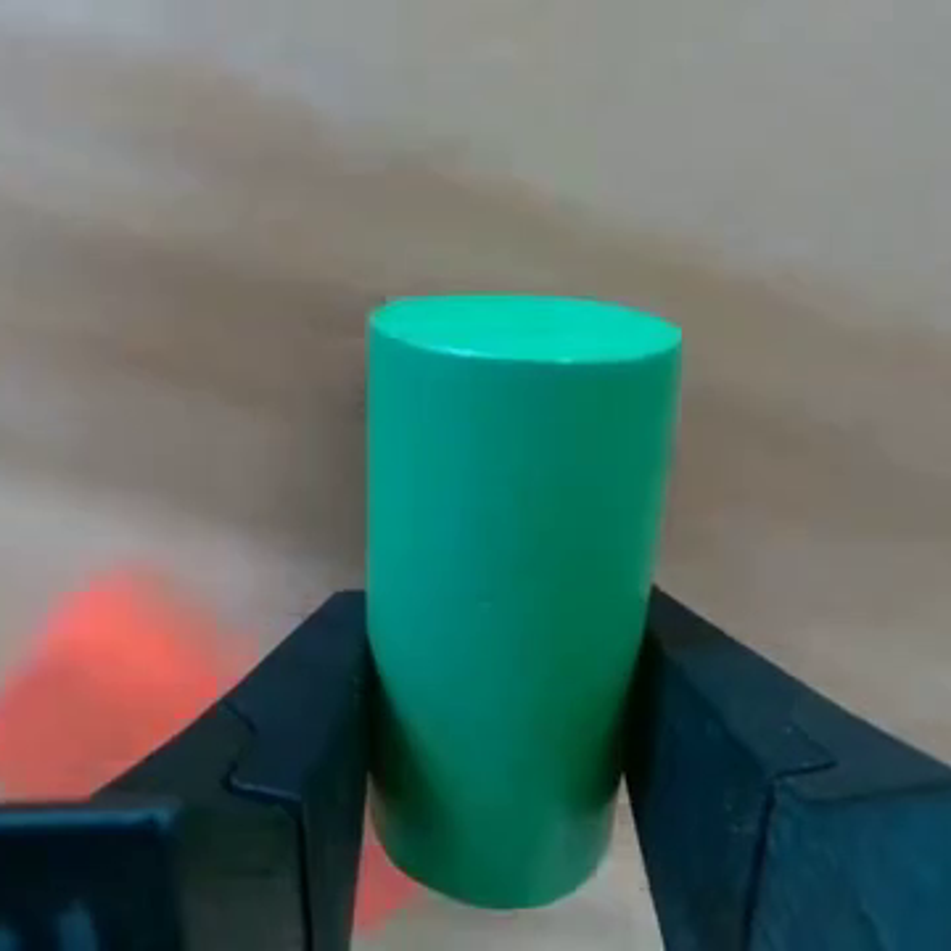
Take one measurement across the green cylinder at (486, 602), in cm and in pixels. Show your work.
Physical span ≈ 2.7 cm
Opposite edges: (368, 602), (645, 602)
Apparent span = 645 − 368 = 277 px
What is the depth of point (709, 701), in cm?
7.4
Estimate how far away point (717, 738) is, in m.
0.069
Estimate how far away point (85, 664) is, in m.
0.123
